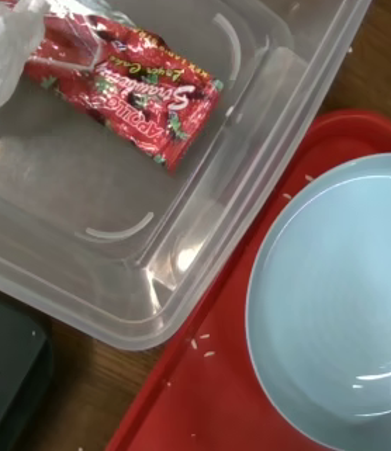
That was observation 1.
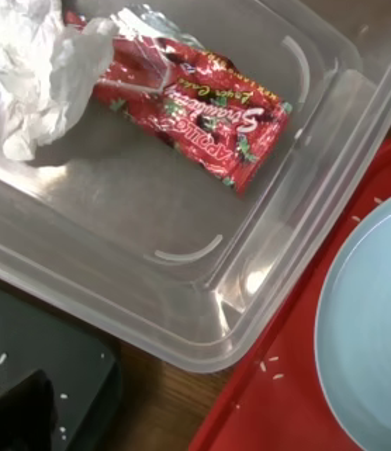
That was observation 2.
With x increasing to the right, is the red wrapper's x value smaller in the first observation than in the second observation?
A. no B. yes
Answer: B. yes
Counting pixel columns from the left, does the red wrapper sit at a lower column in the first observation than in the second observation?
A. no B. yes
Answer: B. yes
